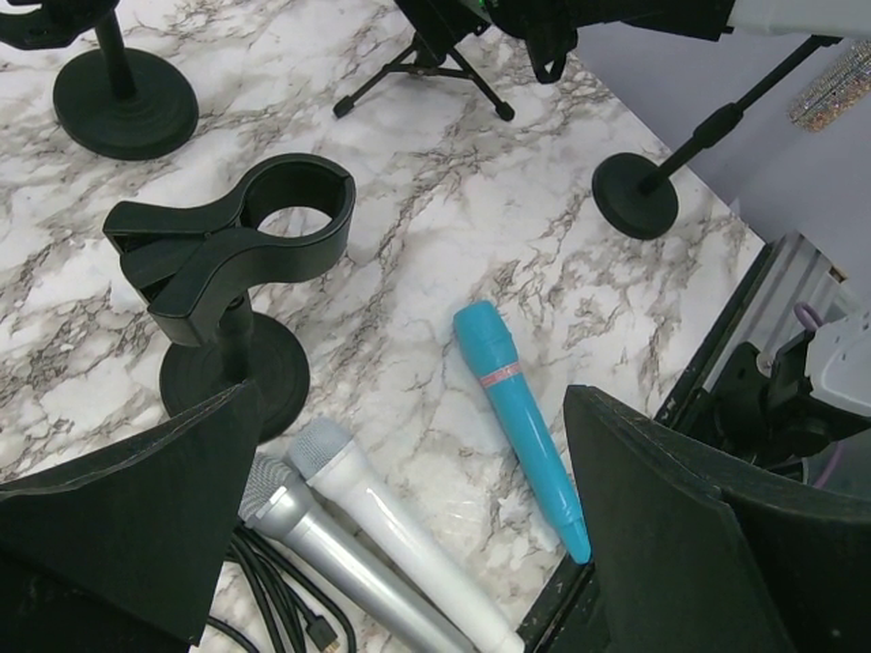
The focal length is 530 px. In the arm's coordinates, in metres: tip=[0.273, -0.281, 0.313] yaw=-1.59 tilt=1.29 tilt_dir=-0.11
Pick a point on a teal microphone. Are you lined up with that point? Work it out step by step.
Teal microphone: at (487, 347)
Where the gripper would land if it went straight down: (318, 495)
Error right in the picture: about 0.131 m
Error up in the picture: about 0.124 m
Picture right, in the arm's axes = (cos(yaw), sin(yaw)) = (cos(-1.59), sin(-1.59)) = (-0.019, -1.000)
Picture up, in the arm's axes = (-sin(yaw), cos(yaw)) = (1.000, -0.019)
Move = error right * picture right + error up * picture up = 0.131 * (-0.019, -1.000) + 0.124 * (1.000, -0.019) = (0.122, -0.133) m
Goal = tip + move = (0.273, -0.281) + (0.122, -0.133) = (0.395, -0.414) m
Length of the move = sqrt(0.122^2 + (-0.133)^2) = 0.180 m
Lined up (within 0.02 m)? 0.180 >= 0.02, so no
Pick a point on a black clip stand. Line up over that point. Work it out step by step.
Black clip stand: at (192, 261)
Where the gripper would land if it went straight down: (318, 495)
Error right in the picture: about -0.073 m
Error up in the picture: about 0.063 m
Picture right, in the arm's axes = (cos(yaw), sin(yaw)) = (cos(-1.59), sin(-1.59)) = (-0.019, -1.000)
Picture up, in the arm's axes = (-sin(yaw), cos(yaw)) = (1.000, -0.019)
Move = error right * picture right + error up * picture up = -0.073 * (-0.019, -1.000) + 0.063 * (1.000, -0.019) = (0.064, 0.072) m
Goal = tip + move = (0.273, -0.281) + (0.064, 0.072) = (0.337, -0.209) m
Length of the move = sqrt(0.064^2 + 0.072^2) = 0.096 m
Lined up to begin with (within 0.02 m)? 0.096 >= 0.02, so no
